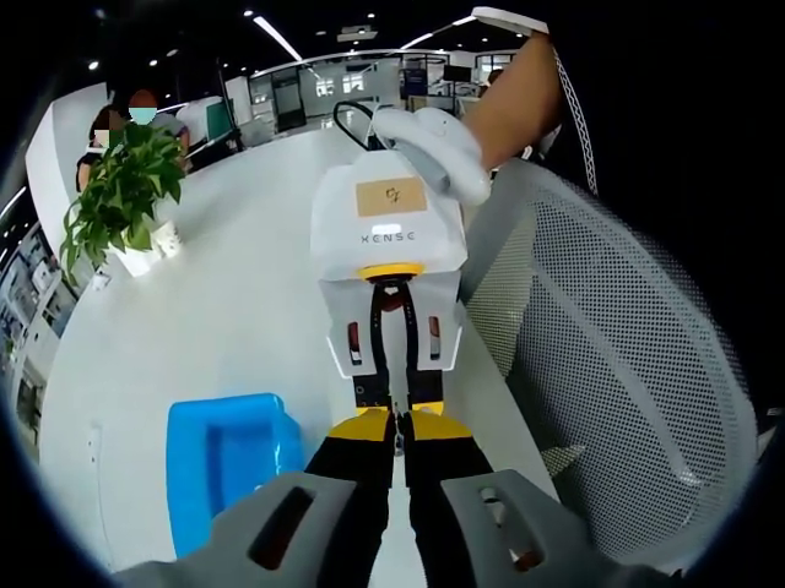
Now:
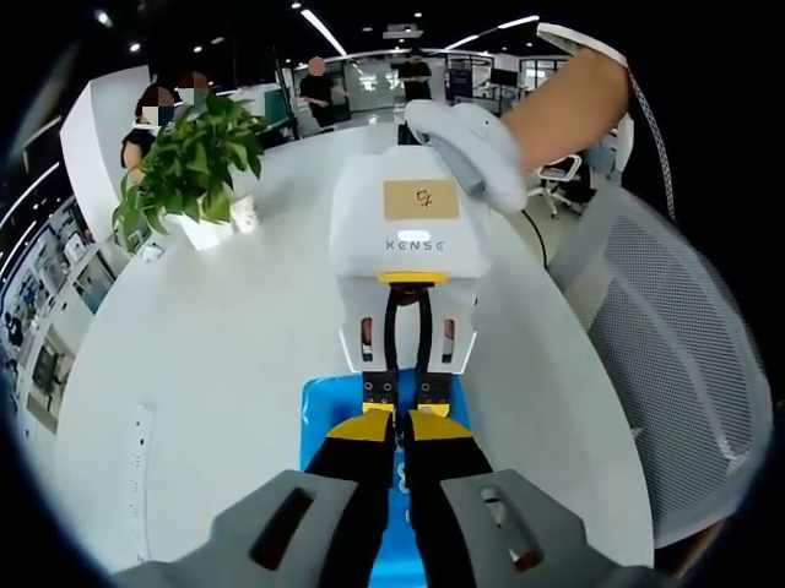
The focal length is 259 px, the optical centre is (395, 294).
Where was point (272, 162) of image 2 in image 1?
[209, 179]
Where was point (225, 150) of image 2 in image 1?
[144, 179]
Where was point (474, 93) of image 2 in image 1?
[428, 91]
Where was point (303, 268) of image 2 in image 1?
[204, 292]
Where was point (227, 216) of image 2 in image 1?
[149, 244]
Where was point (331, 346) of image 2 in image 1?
[212, 370]
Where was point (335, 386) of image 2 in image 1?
[192, 411]
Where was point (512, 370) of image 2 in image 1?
hidden
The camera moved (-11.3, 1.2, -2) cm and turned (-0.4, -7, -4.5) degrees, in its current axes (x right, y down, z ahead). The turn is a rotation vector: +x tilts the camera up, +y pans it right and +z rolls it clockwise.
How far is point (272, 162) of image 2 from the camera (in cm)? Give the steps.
Match in image 1: (209, 179)
Lens distortion: too large to triangulate
Depth: about 97.2 cm
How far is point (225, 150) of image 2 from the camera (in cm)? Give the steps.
Match in image 1: (144, 179)
Lens distortion: too large to triangulate
Depth: about 35.7 cm
